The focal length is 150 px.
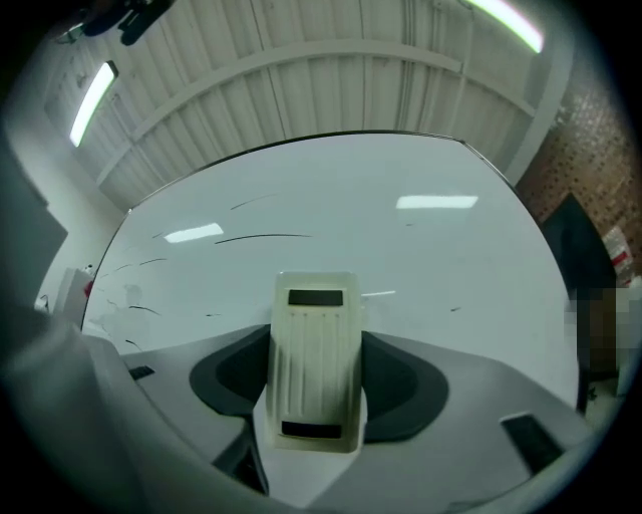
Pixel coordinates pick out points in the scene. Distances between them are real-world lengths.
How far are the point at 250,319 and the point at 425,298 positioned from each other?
0.147m

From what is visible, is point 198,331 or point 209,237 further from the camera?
point 209,237

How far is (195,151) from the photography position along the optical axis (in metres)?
1.065

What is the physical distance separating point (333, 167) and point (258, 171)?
0.135 meters

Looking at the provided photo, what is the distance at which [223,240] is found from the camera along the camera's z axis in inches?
6.49

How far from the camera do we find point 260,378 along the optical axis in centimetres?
6.8

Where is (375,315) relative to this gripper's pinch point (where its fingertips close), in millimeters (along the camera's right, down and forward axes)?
(48, -7, 1)

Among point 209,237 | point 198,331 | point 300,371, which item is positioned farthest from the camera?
point 209,237

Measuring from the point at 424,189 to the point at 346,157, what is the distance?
135 mm

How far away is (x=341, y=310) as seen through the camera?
8.1cm

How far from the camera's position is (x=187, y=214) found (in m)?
0.212

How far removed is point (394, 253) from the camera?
131 mm

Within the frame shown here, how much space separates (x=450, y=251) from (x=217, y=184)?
0.378 m

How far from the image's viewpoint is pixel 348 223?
6.05 inches

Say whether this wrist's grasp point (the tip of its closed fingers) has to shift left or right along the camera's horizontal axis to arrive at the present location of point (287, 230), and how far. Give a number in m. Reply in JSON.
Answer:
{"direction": "left", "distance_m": 0.030}

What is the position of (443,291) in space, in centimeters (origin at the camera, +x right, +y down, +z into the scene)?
(10.4, 3.1, 10.7)

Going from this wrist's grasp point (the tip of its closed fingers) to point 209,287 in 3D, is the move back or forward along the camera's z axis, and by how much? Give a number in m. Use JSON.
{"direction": "forward", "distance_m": 0.029}

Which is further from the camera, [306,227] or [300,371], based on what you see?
[306,227]

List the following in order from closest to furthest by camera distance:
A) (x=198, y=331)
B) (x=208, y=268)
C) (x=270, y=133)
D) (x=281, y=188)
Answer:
(x=198, y=331) → (x=208, y=268) → (x=281, y=188) → (x=270, y=133)

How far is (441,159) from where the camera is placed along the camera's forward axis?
210 millimetres

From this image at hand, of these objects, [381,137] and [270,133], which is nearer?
[381,137]

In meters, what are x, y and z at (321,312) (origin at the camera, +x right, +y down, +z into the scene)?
(0.000, 0.031, 0.080)

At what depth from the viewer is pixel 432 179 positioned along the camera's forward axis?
180 mm

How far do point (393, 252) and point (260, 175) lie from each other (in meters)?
0.239

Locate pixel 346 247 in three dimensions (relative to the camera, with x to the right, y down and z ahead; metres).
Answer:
(0.023, -0.008, 0.140)

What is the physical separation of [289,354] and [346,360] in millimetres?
30

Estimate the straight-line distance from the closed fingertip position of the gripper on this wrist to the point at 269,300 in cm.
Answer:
4.4
